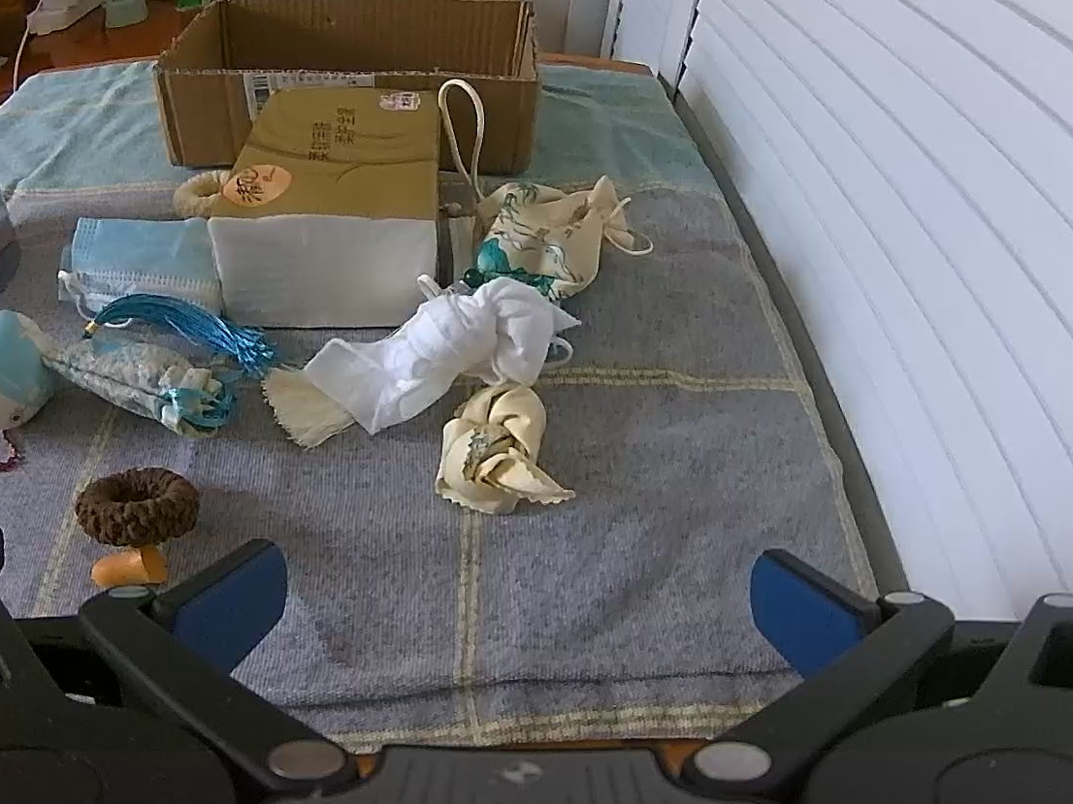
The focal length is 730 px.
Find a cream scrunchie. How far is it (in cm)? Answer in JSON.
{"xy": [489, 469], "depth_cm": 24.1}
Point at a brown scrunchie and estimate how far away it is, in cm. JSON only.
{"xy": [145, 504], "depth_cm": 21.4}
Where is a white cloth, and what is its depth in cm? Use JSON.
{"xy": [495, 334], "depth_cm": 25.8}
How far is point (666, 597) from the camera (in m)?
0.237
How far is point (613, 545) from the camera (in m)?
0.250
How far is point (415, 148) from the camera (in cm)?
31.6
